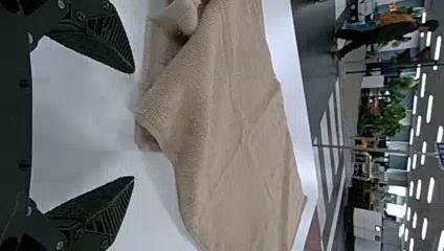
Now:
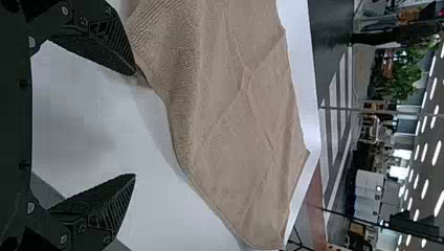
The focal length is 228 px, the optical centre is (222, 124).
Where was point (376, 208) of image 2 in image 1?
[377, 249]
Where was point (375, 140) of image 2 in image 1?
[369, 177]
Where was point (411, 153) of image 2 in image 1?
[405, 189]
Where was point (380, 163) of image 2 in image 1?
[377, 200]
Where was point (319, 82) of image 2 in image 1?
[311, 120]
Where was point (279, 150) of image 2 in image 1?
[278, 198]
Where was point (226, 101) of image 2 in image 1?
[229, 156]
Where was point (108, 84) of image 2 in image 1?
[122, 150]
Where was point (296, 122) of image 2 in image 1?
[294, 169]
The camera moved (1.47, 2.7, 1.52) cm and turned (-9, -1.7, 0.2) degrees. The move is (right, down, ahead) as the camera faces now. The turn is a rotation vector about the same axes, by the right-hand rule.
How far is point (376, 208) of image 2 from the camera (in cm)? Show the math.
In image 1: (377, 249)
Lens distortion: small
Without the rotation = (377, 249) rotated by (9, 1.7, -0.2) degrees = (376, 207)
Disparity in y = 207 - 208 = -1 px, too small to triangulate
Estimated depth ≈ 714.7 cm
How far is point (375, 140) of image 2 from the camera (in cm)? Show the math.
In image 1: (369, 177)
Lens distortion: small
Without the rotation = (369, 177) rotated by (9, 1.7, -0.2) degrees = (375, 140)
Disparity in x = 375 - 375 = 0 px, too small to triangulate
Estimated depth ≈ 789.9 cm
